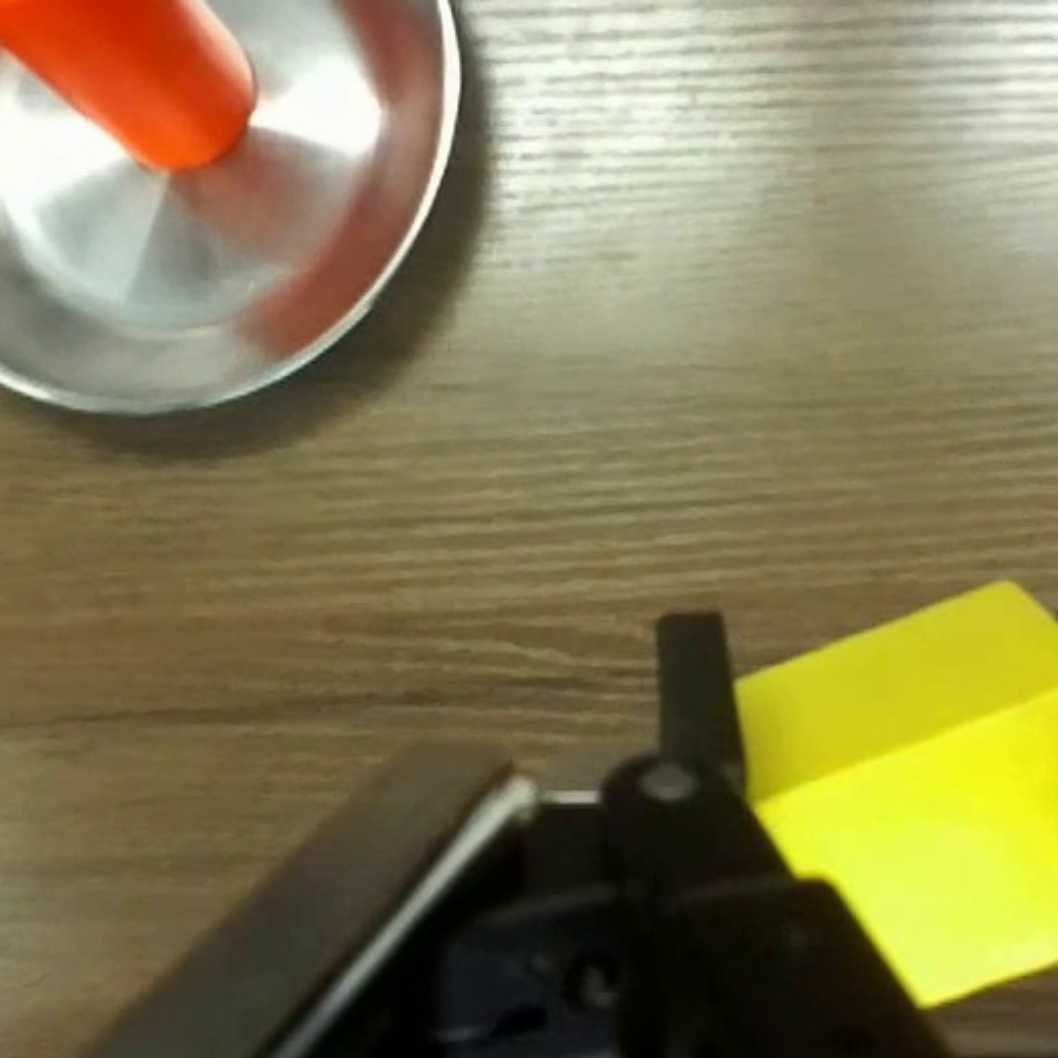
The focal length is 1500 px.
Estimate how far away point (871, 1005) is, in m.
0.091
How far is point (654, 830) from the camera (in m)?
0.120
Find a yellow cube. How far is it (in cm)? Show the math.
Location: (938, 795)
Endpoints: (889, 623), (1021, 977)
Apparent size = √((1021 − 889)² + (977 − 623)²) = 378 px
Real size ≈ 3.9 cm
Distance = focal length × real size ÷ apparent size = 1500 × 3.9 ÷ 378 = 15.5 cm
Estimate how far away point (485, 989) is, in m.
0.115
